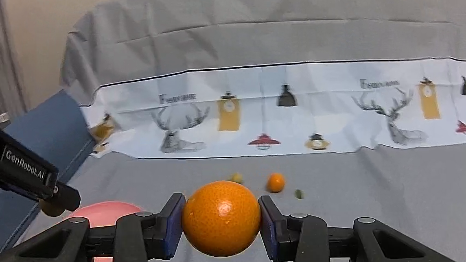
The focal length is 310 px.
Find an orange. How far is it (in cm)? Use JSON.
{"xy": [221, 216], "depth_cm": 11.8}
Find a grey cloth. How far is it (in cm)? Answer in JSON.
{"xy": [454, 198], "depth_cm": 47.3}
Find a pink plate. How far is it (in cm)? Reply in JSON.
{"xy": [101, 214], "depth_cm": 56.5}
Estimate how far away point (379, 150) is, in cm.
66.3
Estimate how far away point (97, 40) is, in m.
0.869
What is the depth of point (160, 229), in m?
0.098
